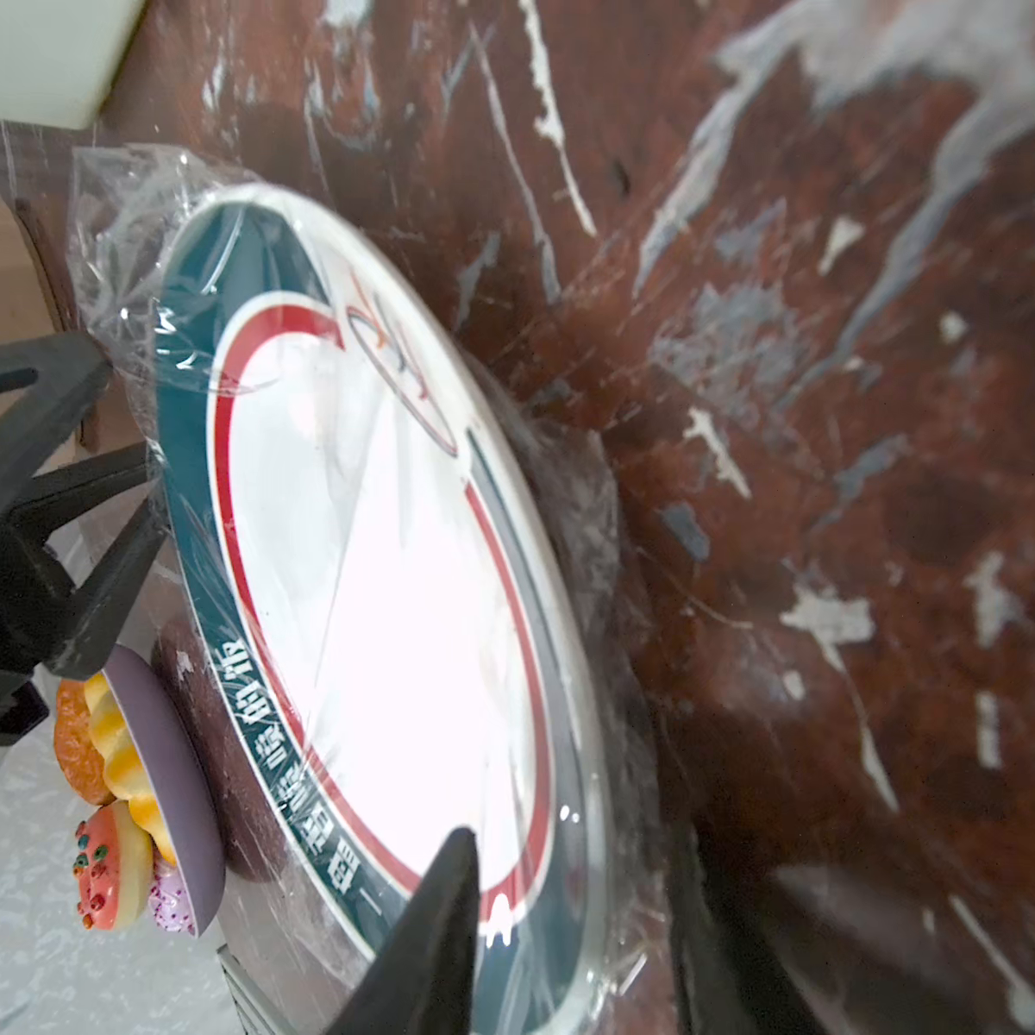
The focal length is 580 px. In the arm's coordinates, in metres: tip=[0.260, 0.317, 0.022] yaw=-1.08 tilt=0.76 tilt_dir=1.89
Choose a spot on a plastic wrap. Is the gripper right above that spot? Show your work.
Plastic wrap: at (396, 530)
Where the gripper would land: (618, 810)
Error right in the image ≈ -0.054 m
Error up in the image ≈ 0.037 m
Image right, in the arm's axes = (cos(yaw), sin(yaw)) = (cos(-1.08), sin(-1.08)) = (0.471, -0.882)
Image up, in the arm's axes = (-sin(yaw), cos(yaw)) = (0.882, 0.471)
Move = error right * image right + error up * image up = -0.054 * (0.471, -0.882) + 0.037 * (0.882, 0.471) = (0.007, 0.065) m
Target = tip + move = (0.260, 0.317) + (0.007, 0.065) = (0.267, 0.382) m
Length of the move = sqrt(0.007^2 + 0.065^2) = 0.065 m
Lined up (within 0.02 m)? 0.065 >= 0.02, so no
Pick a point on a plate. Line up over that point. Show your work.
Plate: at (137, 692)
Where the gripper would land: (618, 810)
Error right in the image ≈ -0.344 m
Error up in the image ≈ -0.130 m, ignoring height (the point only appears above the landing spot because of the viewpoint)
Image right, in the arm's axes = (cos(yaw), sin(yaw)) = (cos(-1.08), sin(-1.08)) = (0.471, -0.882)
Image up, in the arm's axes = (-sin(yaw), cos(yaw)) = (0.882, 0.471)
Move = error right * image right + error up * image up = -0.344 * (0.471, -0.882) + (-0.130) * (0.882, 0.471) = (-0.277, 0.242) m
Target = tip + move = (0.260, 0.317) + (-0.277, 0.242) = (-0.017, 0.559) m
Length of the move = sqrt((-0.277)^2 + 0.242^2) = 0.368 m
Lined up before moving (within 0.02 m)? 0.368 >= 0.02, so no
